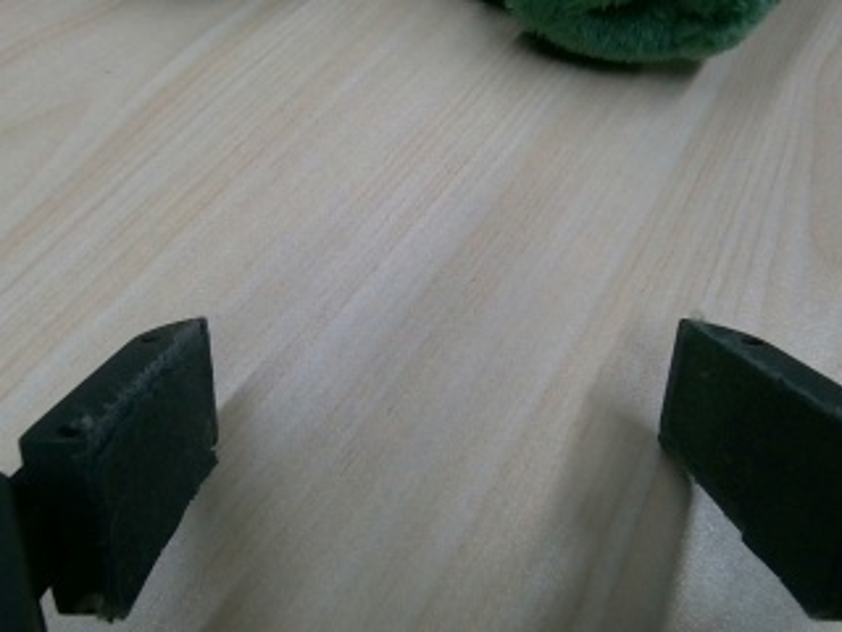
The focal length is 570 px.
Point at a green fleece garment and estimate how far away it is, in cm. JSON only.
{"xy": [632, 32], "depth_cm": 13.6}
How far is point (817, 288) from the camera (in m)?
0.119
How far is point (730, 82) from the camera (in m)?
0.147
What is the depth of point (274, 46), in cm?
15.4
